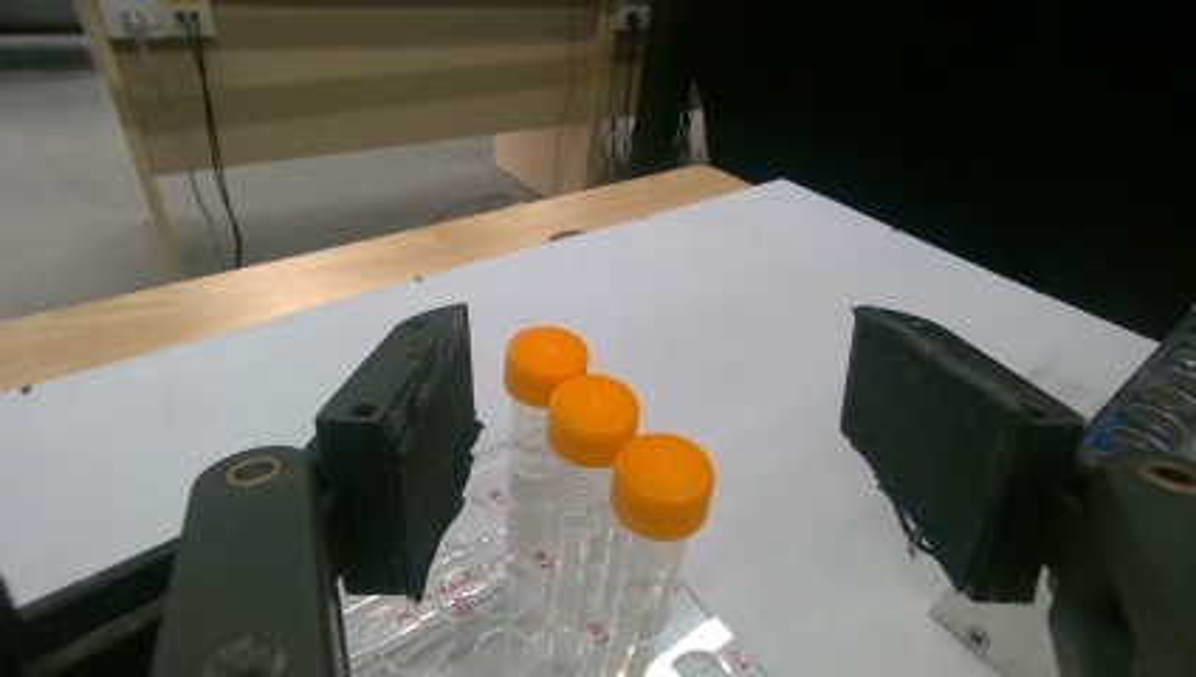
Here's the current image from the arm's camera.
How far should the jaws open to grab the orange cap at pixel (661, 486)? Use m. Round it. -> 0.02 m
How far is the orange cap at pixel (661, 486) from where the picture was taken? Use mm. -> 122 mm
